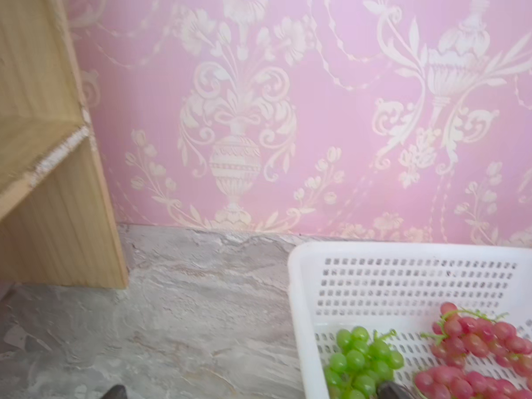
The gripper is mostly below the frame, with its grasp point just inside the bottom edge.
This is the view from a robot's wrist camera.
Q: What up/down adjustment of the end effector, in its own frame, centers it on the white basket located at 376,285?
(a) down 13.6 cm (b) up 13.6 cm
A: (a)
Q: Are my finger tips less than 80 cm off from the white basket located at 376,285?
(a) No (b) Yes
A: (b)
